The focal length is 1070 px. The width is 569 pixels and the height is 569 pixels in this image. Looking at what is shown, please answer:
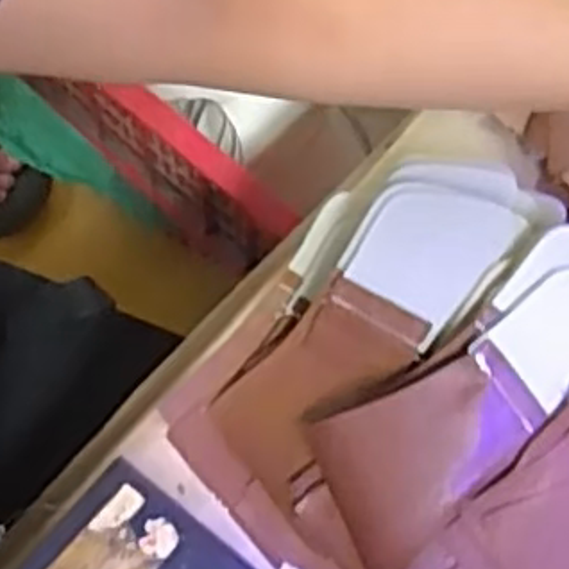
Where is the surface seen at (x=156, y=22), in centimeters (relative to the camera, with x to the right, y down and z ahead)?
(-3.9, -7.9, 32.5)

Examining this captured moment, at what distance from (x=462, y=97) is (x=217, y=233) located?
47.7cm

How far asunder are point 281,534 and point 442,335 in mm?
103

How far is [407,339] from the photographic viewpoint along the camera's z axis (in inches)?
16.01

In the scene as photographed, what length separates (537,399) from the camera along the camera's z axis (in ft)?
1.278

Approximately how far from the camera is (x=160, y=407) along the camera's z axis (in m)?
0.438

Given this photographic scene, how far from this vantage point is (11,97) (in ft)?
2.918

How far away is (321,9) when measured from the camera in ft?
1.112

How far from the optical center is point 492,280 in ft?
1.333

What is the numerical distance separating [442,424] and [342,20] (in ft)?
0.480

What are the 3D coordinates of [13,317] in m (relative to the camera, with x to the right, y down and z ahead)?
(-0.146, 0.018, 0.580)

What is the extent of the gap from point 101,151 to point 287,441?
497mm

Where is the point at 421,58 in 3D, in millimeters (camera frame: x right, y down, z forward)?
(45, -74, 350)

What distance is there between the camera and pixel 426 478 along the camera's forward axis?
1.263 ft

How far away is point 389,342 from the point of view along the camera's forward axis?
40.9cm

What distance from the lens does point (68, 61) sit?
326mm
